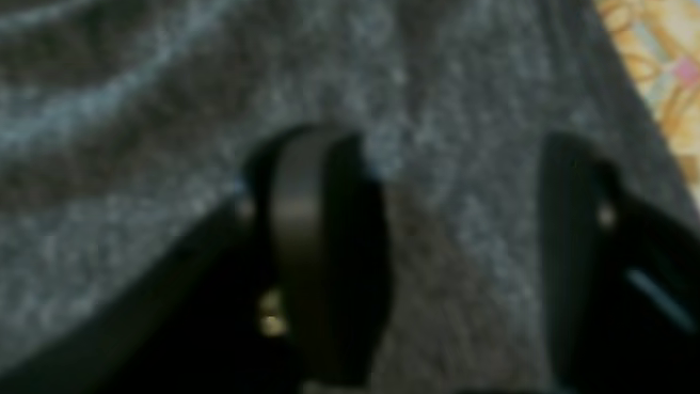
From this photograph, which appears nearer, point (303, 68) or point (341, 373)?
point (341, 373)

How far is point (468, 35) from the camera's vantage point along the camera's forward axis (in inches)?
4.84

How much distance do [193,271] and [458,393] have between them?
0.047 meters

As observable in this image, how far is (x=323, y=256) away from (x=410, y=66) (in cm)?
5.7

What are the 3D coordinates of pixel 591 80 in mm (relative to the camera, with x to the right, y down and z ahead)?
(52, -25, 120)

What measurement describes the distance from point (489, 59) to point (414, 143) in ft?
0.084

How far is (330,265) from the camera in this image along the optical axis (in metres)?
0.083

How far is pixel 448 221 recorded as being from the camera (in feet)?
0.335

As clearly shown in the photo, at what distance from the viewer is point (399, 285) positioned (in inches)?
3.93

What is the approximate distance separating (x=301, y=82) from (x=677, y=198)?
0.277ft

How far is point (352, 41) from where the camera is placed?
0.409 ft

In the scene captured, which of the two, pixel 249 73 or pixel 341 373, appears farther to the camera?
pixel 249 73

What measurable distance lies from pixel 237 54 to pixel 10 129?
4.4cm

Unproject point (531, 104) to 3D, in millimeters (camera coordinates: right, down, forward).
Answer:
(38, -19, 117)

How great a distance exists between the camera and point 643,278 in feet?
0.238

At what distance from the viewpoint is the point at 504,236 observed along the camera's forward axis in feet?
0.332

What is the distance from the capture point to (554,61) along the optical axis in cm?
11.9

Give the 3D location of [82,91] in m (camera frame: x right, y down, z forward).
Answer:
(-0.051, -0.021, 0.125)

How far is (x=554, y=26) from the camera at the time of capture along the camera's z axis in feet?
0.397
